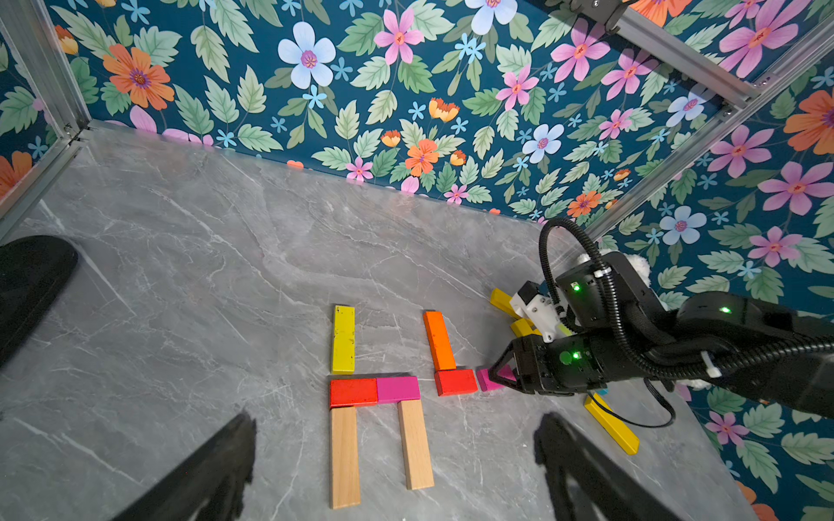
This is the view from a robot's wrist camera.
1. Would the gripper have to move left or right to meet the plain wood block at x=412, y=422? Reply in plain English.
To bring the tool in line with the plain wood block at x=412, y=422, nudge it right.
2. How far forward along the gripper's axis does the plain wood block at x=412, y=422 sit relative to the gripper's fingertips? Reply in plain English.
Looking down the gripper's axis, the fingertips are behind the plain wood block at x=412, y=422 by 18.4 centimetres.
